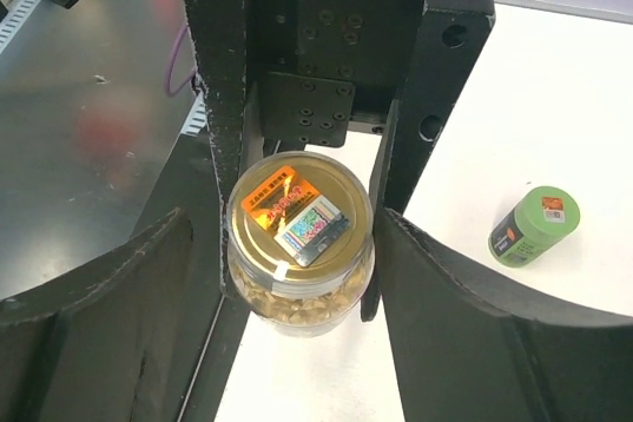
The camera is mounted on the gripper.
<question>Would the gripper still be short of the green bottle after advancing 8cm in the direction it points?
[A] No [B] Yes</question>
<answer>B</answer>
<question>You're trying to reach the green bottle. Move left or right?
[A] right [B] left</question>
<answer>A</answer>
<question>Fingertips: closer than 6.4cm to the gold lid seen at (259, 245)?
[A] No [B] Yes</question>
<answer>B</answer>
